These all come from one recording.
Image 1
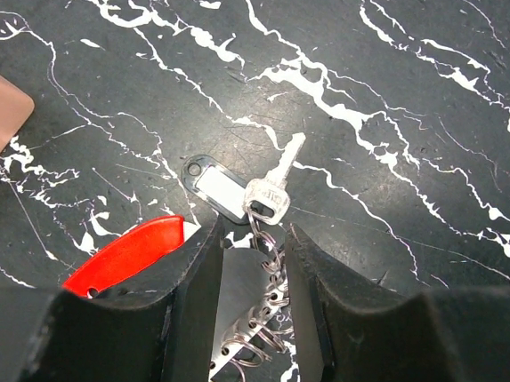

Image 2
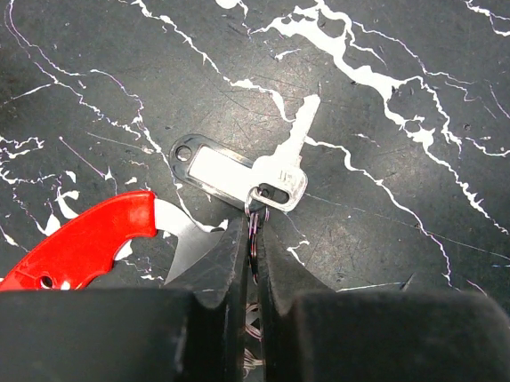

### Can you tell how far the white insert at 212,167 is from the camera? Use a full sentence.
Measured from the camera, the white insert at 212,167 is 0.153 meters away.

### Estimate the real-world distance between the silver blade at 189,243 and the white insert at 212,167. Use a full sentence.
Measured point to point, the silver blade at 189,243 and the white insert at 212,167 are 0.035 meters apart.

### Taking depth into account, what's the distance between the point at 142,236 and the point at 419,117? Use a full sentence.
Taking depth into account, the point at 142,236 and the point at 419,117 are 0.135 meters apart.

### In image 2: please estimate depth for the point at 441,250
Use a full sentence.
The camera is separated from the point at 441,250 by 0.158 meters.

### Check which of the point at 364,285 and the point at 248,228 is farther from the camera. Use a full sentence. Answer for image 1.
Between the point at 364,285 and the point at 248,228, the object deeper in the scene is the point at 248,228.

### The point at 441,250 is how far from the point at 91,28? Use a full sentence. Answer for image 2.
Measured point to point, the point at 91,28 and the point at 441,250 are 0.186 meters apart.

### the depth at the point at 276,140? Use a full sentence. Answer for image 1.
Measured from the camera, the point at 276,140 is 0.191 meters away.

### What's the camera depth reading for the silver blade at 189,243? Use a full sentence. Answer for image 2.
The silver blade at 189,243 has a depth from the camera of 0.155 meters.

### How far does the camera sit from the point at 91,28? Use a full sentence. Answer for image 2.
The camera is separated from the point at 91,28 by 0.151 meters.

